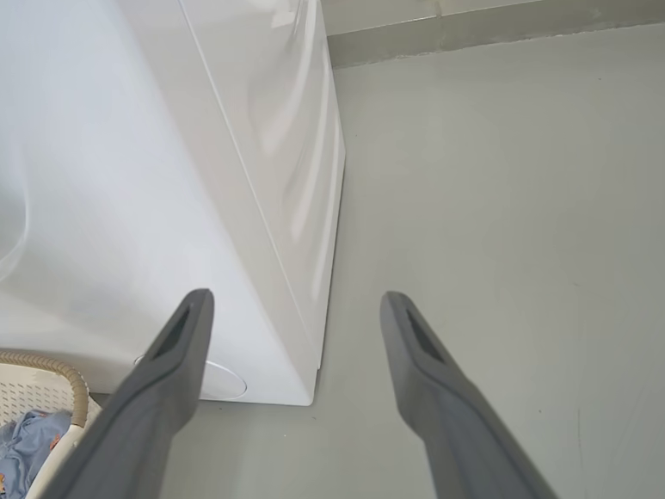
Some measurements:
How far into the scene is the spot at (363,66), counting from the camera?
84.7 cm
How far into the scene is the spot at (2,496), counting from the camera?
37.0 cm
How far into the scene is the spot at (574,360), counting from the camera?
41.2 cm
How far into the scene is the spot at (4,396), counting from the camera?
41.8 cm
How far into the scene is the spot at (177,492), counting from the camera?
39.2 cm
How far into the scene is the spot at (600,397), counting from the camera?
38.7 cm
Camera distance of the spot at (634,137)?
57.9 cm
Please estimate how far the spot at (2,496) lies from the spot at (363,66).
86.5 cm
